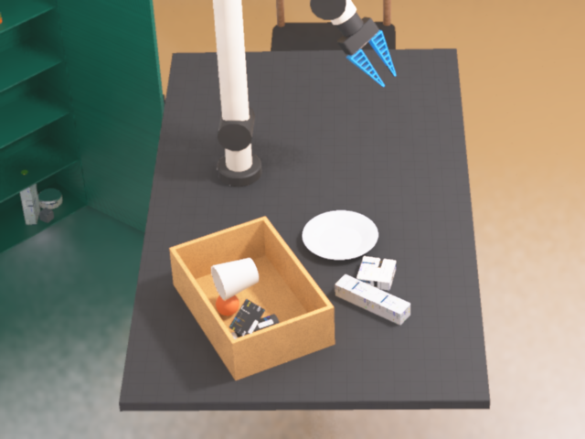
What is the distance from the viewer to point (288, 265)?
3883 mm

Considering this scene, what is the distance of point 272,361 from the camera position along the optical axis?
371.3cm

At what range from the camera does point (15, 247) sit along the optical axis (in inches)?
216.29

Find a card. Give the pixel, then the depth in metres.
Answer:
[247, 318], 3.762 metres

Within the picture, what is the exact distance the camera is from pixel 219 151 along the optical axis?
438.1 cm

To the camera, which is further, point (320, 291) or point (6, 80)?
point (6, 80)

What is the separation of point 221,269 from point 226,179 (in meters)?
0.522

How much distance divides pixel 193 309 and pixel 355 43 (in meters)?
0.785

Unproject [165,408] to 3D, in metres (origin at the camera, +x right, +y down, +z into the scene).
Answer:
(-0.293, 0.436, 3.659)

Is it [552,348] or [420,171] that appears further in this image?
[552,348]

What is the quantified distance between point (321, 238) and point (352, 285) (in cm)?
23.8

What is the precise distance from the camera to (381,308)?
12.550ft

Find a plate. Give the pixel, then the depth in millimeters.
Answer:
(340, 235), 4078 millimeters

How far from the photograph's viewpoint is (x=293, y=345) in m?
3.712

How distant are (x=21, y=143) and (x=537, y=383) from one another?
6.523 ft

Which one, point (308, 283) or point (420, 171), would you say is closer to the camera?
point (308, 283)

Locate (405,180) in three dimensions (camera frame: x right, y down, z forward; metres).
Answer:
(0.303, -0.104, 4.250)

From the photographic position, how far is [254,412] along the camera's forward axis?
484.8cm

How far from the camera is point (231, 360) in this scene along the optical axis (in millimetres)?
3669
